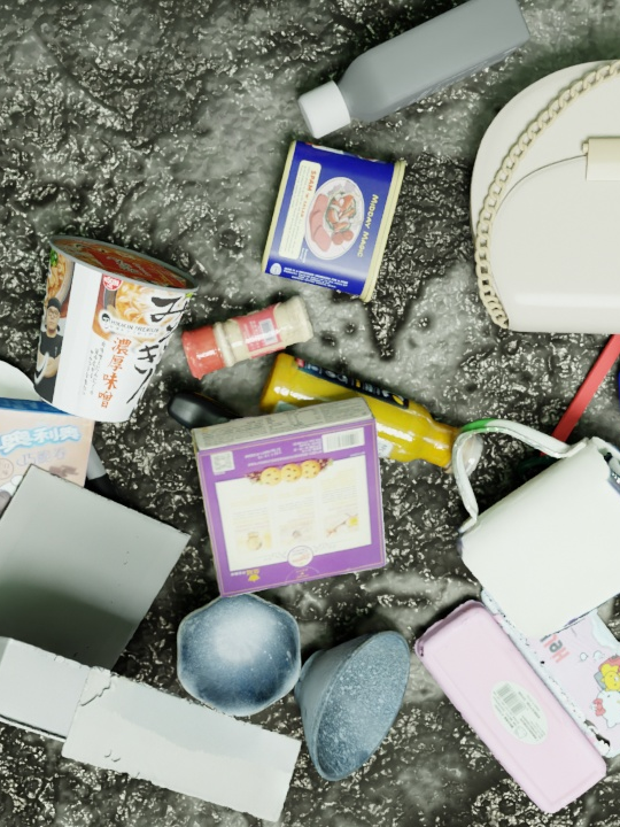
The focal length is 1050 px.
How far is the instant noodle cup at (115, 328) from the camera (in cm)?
85.7
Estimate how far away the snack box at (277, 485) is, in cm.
85.9
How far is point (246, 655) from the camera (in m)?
0.89
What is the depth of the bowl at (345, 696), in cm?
91.0
